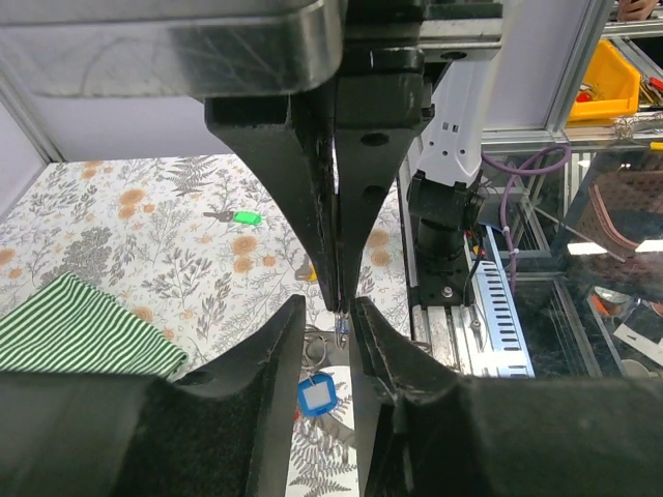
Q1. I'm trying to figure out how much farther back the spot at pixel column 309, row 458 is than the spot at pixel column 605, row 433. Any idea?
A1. 15.2 inches

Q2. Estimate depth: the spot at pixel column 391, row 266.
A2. 22.7 inches

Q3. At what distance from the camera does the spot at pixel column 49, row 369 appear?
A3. 19.5 inches

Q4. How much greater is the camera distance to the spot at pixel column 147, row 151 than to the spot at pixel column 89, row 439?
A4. 32.1 inches

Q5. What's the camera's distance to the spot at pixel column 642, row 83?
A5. 32.1 inches

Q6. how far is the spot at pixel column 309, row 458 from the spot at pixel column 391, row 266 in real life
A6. 10.8 inches

